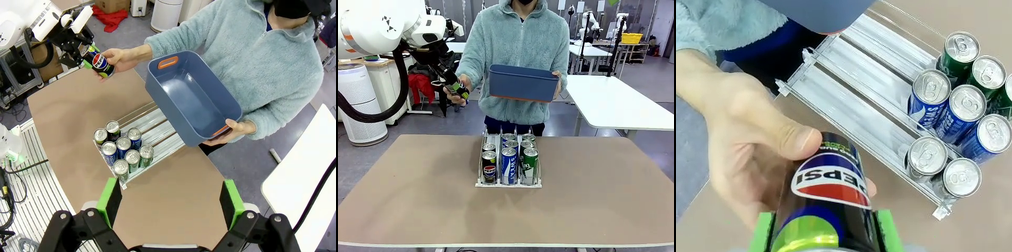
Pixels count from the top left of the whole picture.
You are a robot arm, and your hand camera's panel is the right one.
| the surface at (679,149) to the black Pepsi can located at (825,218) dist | 1.770 m |
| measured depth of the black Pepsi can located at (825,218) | 0.110 m |
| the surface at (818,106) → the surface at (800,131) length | 0.389 m |
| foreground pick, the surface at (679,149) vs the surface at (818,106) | the surface at (818,106) |
